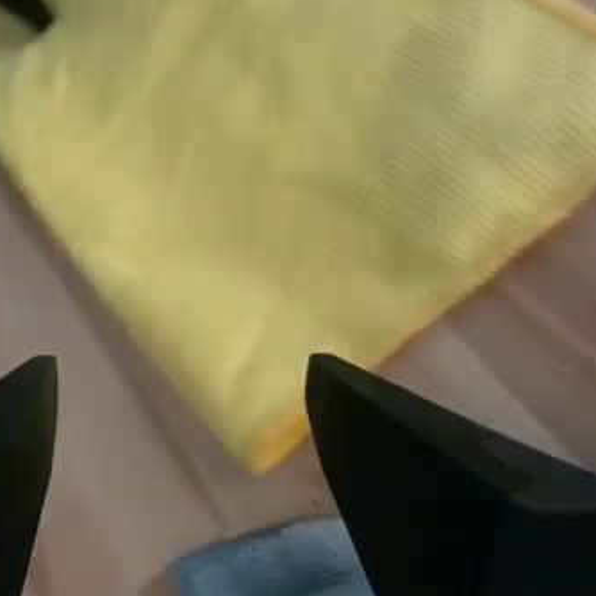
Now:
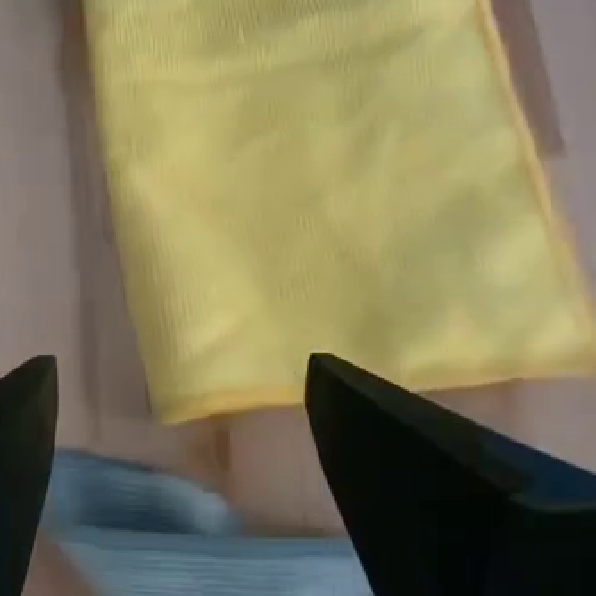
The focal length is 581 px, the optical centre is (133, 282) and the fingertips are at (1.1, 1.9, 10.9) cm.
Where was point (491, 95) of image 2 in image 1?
out of view
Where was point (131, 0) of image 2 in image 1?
[25, 126]
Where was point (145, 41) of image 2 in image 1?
[52, 146]
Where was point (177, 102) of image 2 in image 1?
[102, 174]
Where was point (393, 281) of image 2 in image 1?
[385, 184]
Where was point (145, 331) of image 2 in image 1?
[185, 386]
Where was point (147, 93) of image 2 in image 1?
[75, 185]
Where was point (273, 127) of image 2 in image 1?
[189, 134]
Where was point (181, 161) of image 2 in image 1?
[131, 223]
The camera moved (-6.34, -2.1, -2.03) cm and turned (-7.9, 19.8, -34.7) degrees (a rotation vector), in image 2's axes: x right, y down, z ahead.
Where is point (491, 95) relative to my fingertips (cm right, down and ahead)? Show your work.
Same point in image 1: out of view, so can't triangulate
Depth by eye ≈ 21.2 cm
Right of the camera ≈ 13.2 cm
Down from the camera ≈ -6.9 cm
From the fingertips = (right, down, depth) - fingertips = (13.2, -6.9, 21.2) - (1.1, 1.9, 10.9) = (12.1, -8.8, 10.3) cm
Would closing now pinch that exact spot? no
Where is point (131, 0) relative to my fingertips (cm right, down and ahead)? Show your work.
Same point in image 1: (25, 126)
Lens distortion: small
Corrected for the turn = (25, 126) rotated by (7.9, -19.8, 34.7) degrees = (-46, -86)
Disparity in x = -46 - 131 = -177 px
Pixels from centre = -46 - 133 = -179 px
Depth = (focal length × move right - pixels from centre × move ahead) / disparity = (581 × (-6.34) - (-179) × (-2.03)) / (-177) = (-3683.54 - 363.37) / (-177) = -4046.91 / (-177) = 22.9 cm
Right of the camera = (x - centre x) × depth / focal length = (131 - 133) × 22.9 / 581 = -0.1 cm
Down from the camera = (y - centre y) × depth / focal length = (0 - 282) × 22.9 / 581 = -11.1 cm
From the fingertips = (right, down, depth) - fingertips = (-0.1, -11.1, 22.9) - (1.1, 1.9, 10.9) = (-1.2, -13.0, 12.0) cm
Would closing now pinch that exact spot? no
